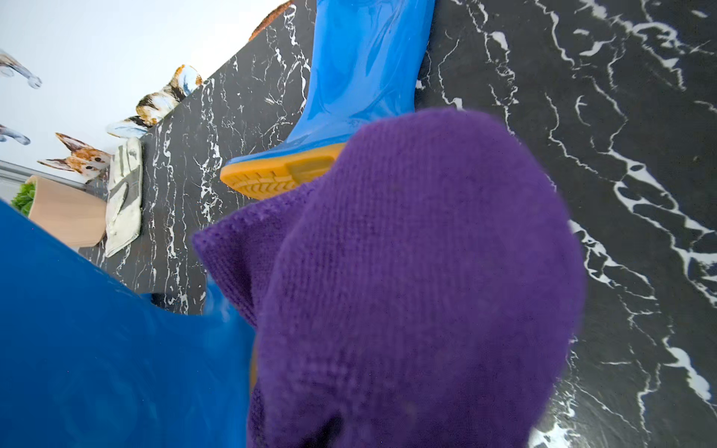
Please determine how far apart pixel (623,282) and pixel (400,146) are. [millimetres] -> 233 mm
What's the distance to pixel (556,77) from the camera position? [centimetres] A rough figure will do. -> 23 cm
